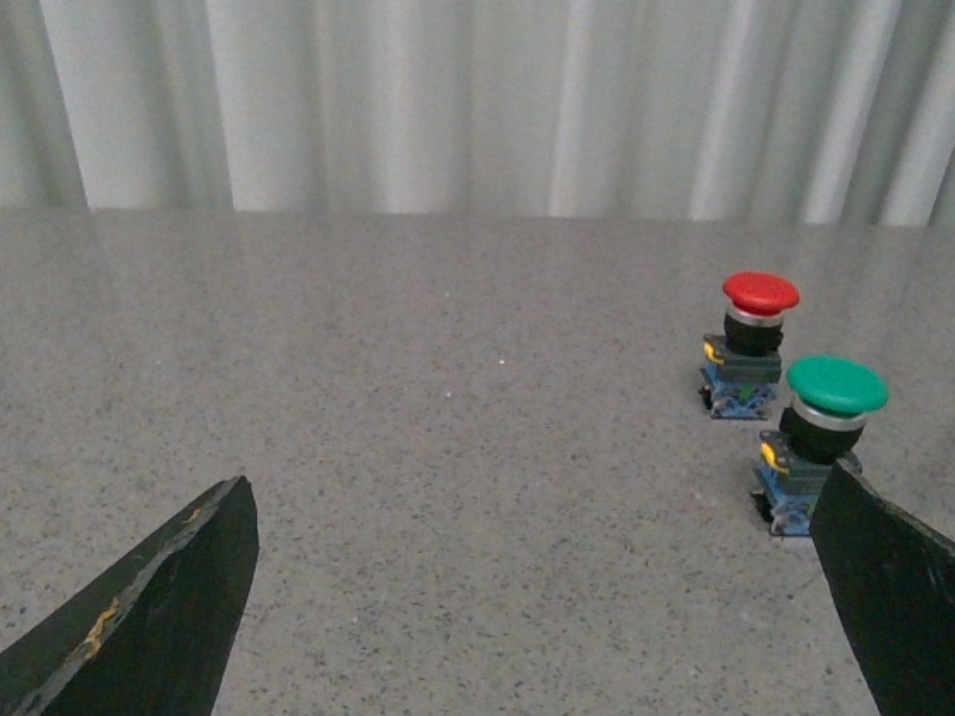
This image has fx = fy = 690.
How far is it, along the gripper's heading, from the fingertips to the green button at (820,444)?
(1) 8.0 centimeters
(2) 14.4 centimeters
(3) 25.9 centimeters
2
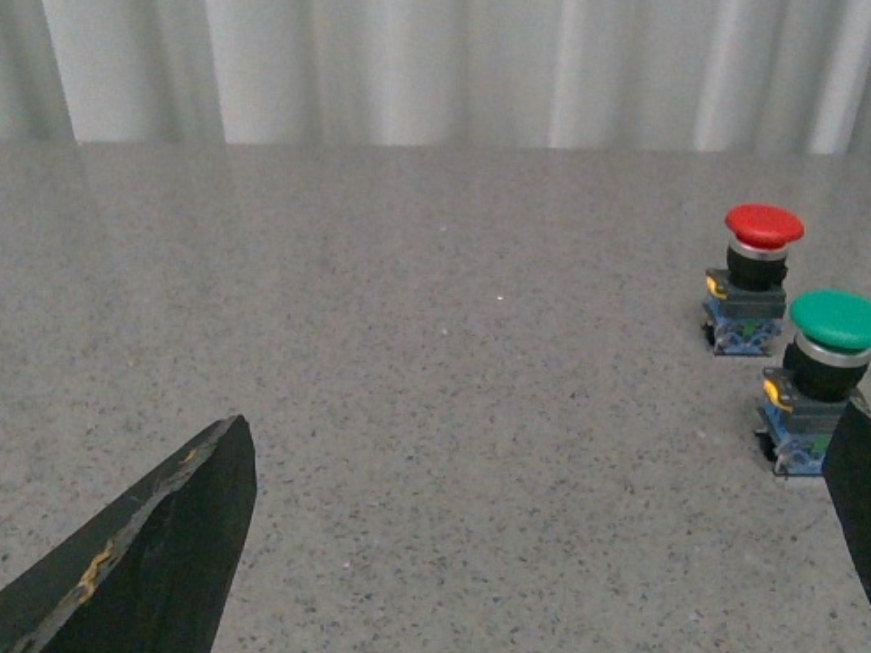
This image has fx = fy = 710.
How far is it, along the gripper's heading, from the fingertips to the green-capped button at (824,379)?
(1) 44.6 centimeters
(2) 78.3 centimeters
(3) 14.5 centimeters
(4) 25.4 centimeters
3
